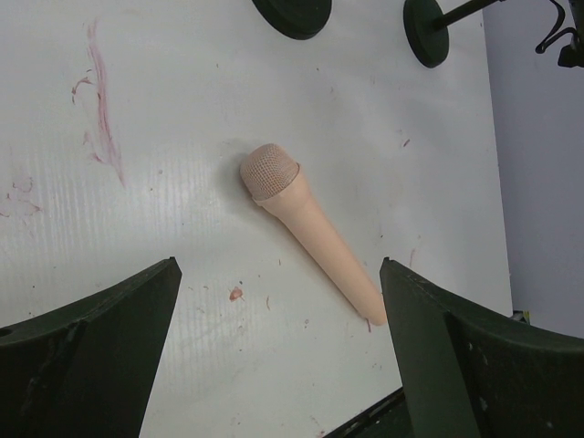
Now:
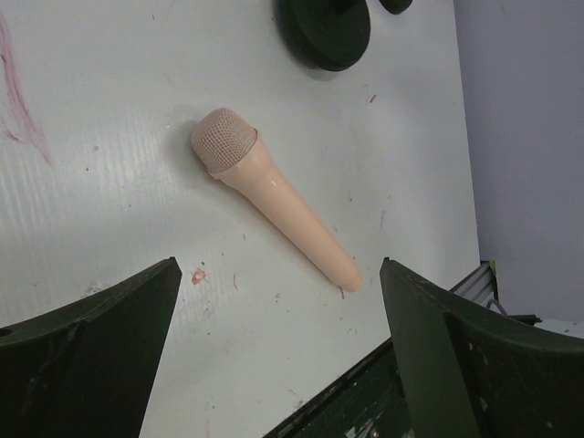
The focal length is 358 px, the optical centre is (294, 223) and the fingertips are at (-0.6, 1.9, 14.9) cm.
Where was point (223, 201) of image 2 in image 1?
[263, 227]
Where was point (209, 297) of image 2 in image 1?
[244, 314]
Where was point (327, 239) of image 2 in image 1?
[356, 271]
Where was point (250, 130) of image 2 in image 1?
[293, 164]
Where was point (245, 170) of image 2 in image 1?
[285, 199]
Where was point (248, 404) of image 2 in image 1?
[271, 426]
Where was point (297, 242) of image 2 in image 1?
[329, 270]
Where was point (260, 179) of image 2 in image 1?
[298, 208]
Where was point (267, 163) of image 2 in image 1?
[306, 195]
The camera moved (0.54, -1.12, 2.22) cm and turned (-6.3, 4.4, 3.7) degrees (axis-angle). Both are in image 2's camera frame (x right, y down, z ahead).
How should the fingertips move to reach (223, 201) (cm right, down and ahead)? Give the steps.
Same point in image 1: (263, 227)
Lens distortion: small
Without the rotation = (263, 227) rotated by (6.3, -4.4, -3.7) degrees = (234, 190)
Parallax in x = 234 − 223 = 11 px
Pixels from centre = 234 − 294 = -60 px
Depth = (focal length × move right − pixels from centre × move ahead) / parallax = (358 × 0.54 − (-60) × 2.22) / 11 = (193.32 − (-133.2)) / 11 = 326.52 / 11 = 29.7 cm
Right of the camera = (x − centre x) × depth / focal length = (223 − 294) × 29.7 / 358 = -5.9 cm
Down from the camera = (y − centre y) × depth / focal length = (201 − 223) × 29.7 / 358 = -1.8 cm
From the fingertips = (right, down, depth) − fingertips = (-5.9, -1.8, 29.7) − (-0.6, 1.9, 14.9) = (-5.3, -3.7, 14.8) cm
Between the fingers? no
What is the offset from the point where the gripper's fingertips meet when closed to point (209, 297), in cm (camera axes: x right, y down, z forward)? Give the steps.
Same point in image 1: (244, 314)
Lens distortion: small
Without the rotation = (244, 314) rotated by (6.3, -4.4, -3.7) degrees = (222, 278)
Parallax in y = 278 − 297 = -19 px
Pixels from centre = 278 − 223 = 55 px
Depth = (focal length × move down − pixels from centre × move ahead) / parallax = (358 × (-1.12) − 55 × 2.22) / (-19) = (-400.96 − 122.1) / (-19) = -523.06 / (-19) = 27.5 cm
Right of the camera = (x − centre x) × depth / focal length = (209 − 294) × 27.5 / 358 = -6.5 cm
Down from the camera = (y − centre y) × depth / focal length = (297 − 223) × 27.5 / 358 = 5.7 cm
From the fingertips = (right, down, depth) − fingertips = (-6.5, 5.7, 27.5) − (-0.6, 1.9, 14.9) = (-5.9, 3.8, 12.6) cm
Between the fingers? no
